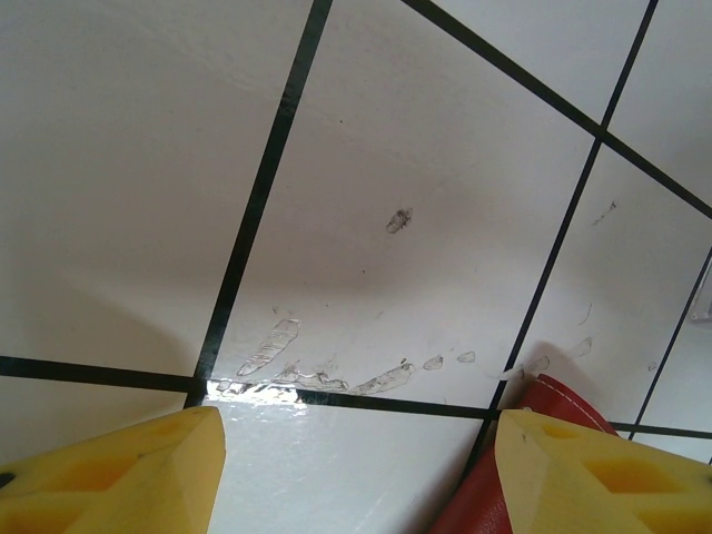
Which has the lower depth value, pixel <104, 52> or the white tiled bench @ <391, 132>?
pixel <104, 52>
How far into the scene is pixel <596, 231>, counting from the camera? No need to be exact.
about 153 mm
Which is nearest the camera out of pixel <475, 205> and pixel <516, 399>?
pixel <475, 205>
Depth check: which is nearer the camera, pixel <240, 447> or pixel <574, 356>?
pixel <240, 447>
